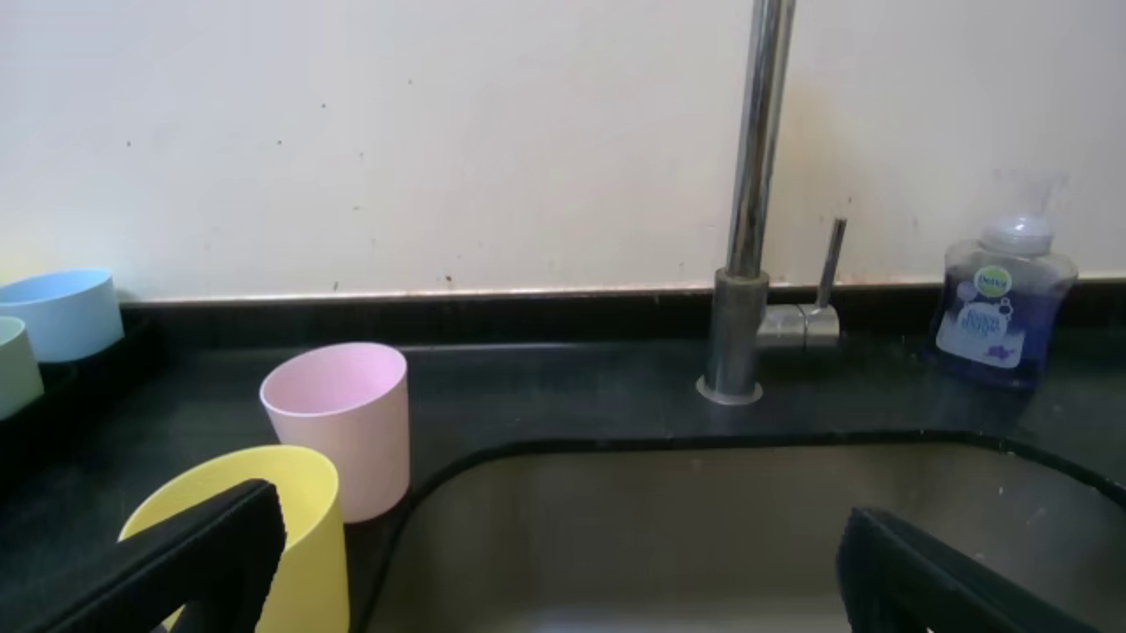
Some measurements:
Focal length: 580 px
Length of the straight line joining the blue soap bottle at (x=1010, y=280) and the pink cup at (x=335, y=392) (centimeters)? 47.8
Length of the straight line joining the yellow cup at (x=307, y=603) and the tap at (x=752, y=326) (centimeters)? 30.5
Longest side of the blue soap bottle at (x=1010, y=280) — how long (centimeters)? 13.1
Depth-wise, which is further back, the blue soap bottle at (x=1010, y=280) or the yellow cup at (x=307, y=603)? blue soap bottle
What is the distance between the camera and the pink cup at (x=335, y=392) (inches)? 13.6
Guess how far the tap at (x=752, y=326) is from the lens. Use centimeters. 39.2
